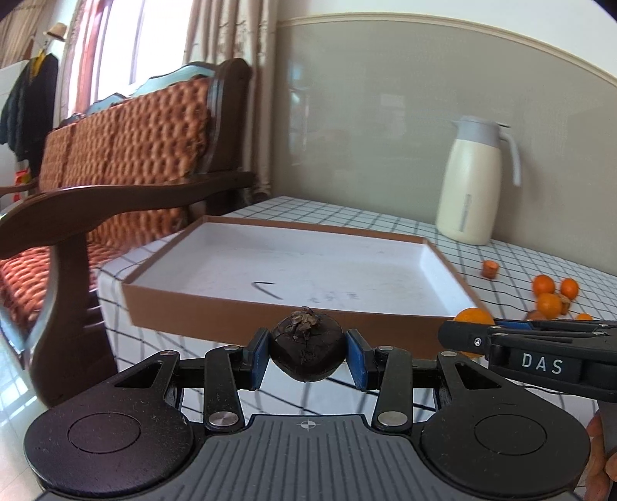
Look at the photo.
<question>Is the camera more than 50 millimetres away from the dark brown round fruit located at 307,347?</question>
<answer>yes</answer>
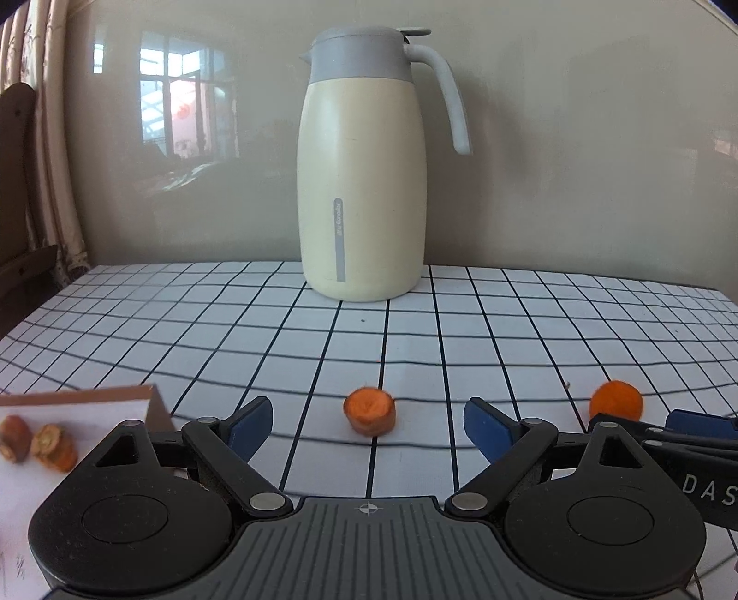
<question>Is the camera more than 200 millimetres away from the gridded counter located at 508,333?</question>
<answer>yes</answer>
